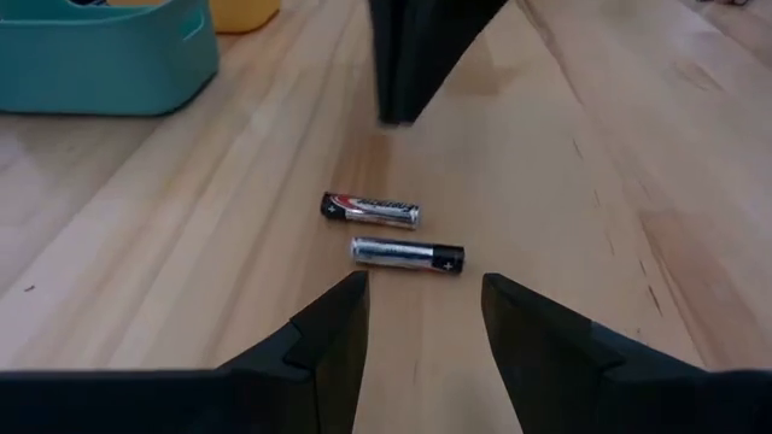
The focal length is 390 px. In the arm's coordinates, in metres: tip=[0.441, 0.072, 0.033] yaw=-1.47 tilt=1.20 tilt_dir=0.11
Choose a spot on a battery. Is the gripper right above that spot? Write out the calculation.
Battery: at (374, 251)
Spot straight below the gripper: (422, 348)
Offset right in the picture ≈ -0.017 m
Offset up in the picture ≈ 0.035 m
Picture right, in the arm's axes = (cos(yaw), sin(yaw)) = (cos(-1.47), sin(-1.47)) = (0.101, -0.995)
Picture up, in the arm's axes = (-sin(yaw), cos(yaw)) = (0.995, 0.101)
Move = offset right · picture right + offset up · picture up = -0.017 · (0.101, -0.995) + 0.035 · (0.995, 0.101) = (0.033, 0.020) m
Target = tip + move = (0.441, 0.072) + (0.033, 0.020) = (0.474, 0.092) m
Length of the move = √(0.033² + 0.020²) = 0.039 m
Lined up (within 0.02 m)? 0.039 ≥ 0.02, so no
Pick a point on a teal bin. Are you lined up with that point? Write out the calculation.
Teal bin: at (98, 59)
Spot straight below the gripper: (422, 348)
Offset right in the picture ≈ -0.169 m
Offset up in the picture ≈ 0.147 m
Picture right, in the arm's axes = (cos(yaw), sin(yaw)) = (cos(-1.47), sin(-1.47)) = (0.101, -0.995)
Picture up, in the arm's axes = (-sin(yaw), cos(yaw)) = (0.995, 0.101)
Move = offset right · picture right + offset up · picture up = -0.169 · (0.101, -0.995) + 0.147 · (0.995, 0.101) = (0.129, 0.183) m
Target = tip + move = (0.441, 0.072) + (0.129, 0.183) = (0.570, 0.255) m
Length of the move = √(0.129² + 0.183²) = 0.224 m
Lined up (within 0.02 m)? 0.224 ≥ 0.02, so no
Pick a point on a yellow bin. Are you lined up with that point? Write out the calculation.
Yellow bin: at (245, 19)
Spot straight below the gripper: (422, 348)
Offset right in the picture ≈ -0.134 m
Offset up in the picture ≈ 0.295 m
Picture right, in the arm's axes = (cos(yaw), sin(yaw)) = (cos(-1.47), sin(-1.47)) = (0.101, -0.995)
Picture up, in the arm's axes = (-sin(yaw), cos(yaw)) = (0.995, 0.101)
Move = offset right · picture right + offset up · picture up = -0.134 · (0.101, -0.995) + 0.295 · (0.995, 0.101) = (0.280, 0.163) m
Target = tip + move = (0.441, 0.072) + (0.280, 0.163) = (0.721, 0.235) m
Length of the move = √(0.280² + 0.163²) = 0.324 m
Lined up (within 0.02 m)? 0.324 ≥ 0.02, so no
